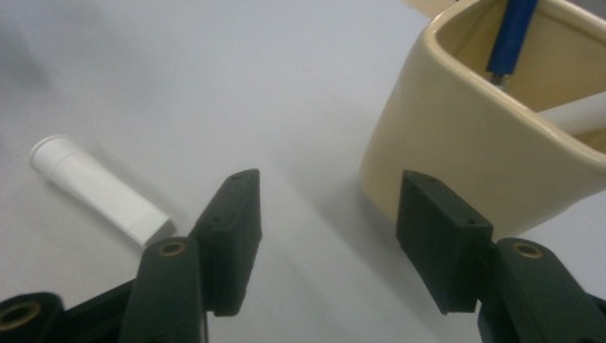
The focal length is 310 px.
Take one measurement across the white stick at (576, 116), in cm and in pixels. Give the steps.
True span ≈ 1.2 cm
Opposite edges: (572, 102), (581, 131)
Apparent span = √((581 - 572)² + (131 - 102)²) = 30 px
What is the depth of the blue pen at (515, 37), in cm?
13.1
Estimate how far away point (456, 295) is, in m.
0.073
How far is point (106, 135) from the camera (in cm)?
21.2
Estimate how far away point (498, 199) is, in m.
0.120
